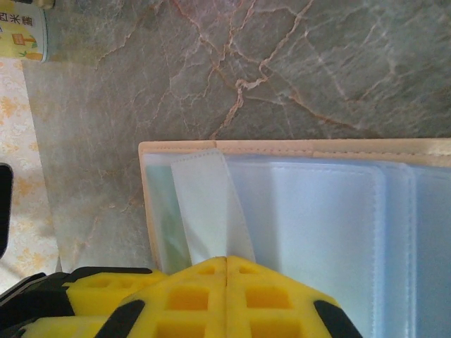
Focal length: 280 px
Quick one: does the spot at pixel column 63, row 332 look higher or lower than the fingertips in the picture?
The spot at pixel column 63, row 332 is lower in the picture.
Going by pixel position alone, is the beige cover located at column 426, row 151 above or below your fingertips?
The beige cover located at column 426, row 151 appears above the fingertips in the photo.
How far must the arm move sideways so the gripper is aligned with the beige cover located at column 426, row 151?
I'd say 0.04 metres right.
